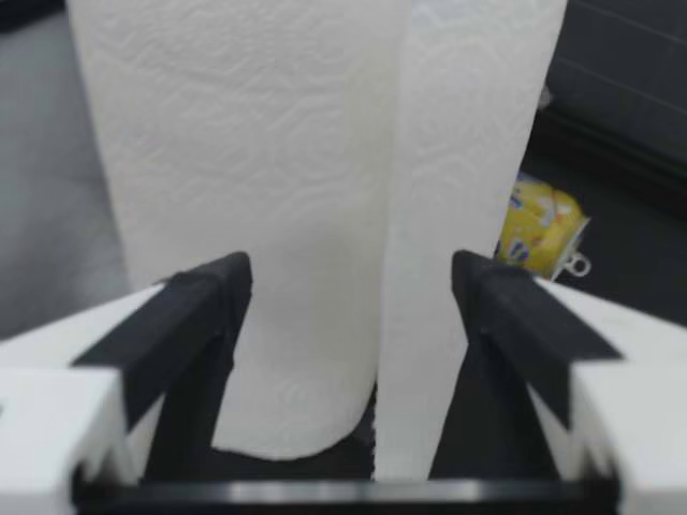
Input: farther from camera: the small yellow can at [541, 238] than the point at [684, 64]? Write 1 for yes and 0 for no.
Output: 0
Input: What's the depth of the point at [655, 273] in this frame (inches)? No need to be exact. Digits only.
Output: 19
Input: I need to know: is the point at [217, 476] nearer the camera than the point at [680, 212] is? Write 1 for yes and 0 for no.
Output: 1
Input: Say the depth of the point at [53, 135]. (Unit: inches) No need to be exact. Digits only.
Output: 21
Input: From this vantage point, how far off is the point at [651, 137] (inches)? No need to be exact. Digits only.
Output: 22
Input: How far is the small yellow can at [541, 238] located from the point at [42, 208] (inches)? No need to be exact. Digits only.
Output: 13
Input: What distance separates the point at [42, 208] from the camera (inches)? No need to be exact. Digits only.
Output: 19
